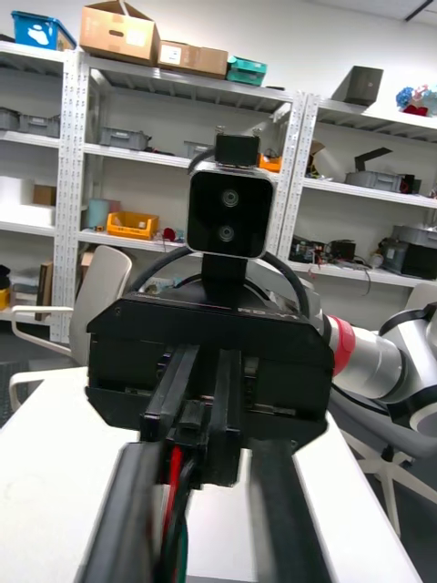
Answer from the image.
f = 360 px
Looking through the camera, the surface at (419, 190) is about 280 cm away.
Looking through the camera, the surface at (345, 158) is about 294 cm away.
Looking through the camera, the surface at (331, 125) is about 288 cm away.
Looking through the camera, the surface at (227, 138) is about 18 cm away.
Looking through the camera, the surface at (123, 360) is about 17 cm away.
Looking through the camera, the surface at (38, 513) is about 53 cm away.
